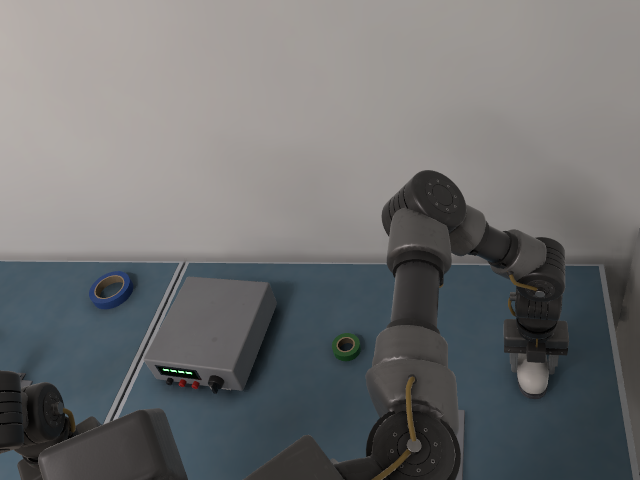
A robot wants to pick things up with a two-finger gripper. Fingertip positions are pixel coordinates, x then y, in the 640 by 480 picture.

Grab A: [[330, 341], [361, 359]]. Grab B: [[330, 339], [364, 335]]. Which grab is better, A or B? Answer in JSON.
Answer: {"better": "A", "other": "slips"}

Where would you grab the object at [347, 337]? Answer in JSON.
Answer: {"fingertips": [[328, 354], [365, 343]]}

